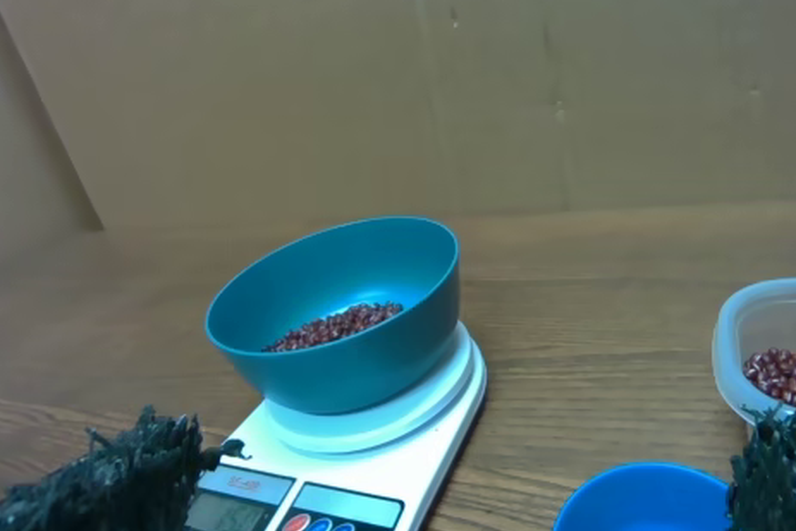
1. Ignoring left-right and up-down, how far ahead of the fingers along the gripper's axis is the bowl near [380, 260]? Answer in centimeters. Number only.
32.8
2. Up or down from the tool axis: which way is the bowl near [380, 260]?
down
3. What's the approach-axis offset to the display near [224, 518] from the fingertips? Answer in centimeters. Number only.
14.8
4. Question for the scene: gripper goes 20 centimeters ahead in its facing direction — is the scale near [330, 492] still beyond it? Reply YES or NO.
NO
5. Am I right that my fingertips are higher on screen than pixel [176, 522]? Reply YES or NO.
YES
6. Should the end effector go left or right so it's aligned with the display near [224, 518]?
left
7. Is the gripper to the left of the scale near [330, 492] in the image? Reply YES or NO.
NO
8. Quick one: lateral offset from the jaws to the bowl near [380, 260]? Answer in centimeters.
left by 7.8
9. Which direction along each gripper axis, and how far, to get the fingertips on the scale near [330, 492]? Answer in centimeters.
left by 8.2, down by 18.5, forward by 15.3
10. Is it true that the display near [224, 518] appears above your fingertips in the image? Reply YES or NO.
NO
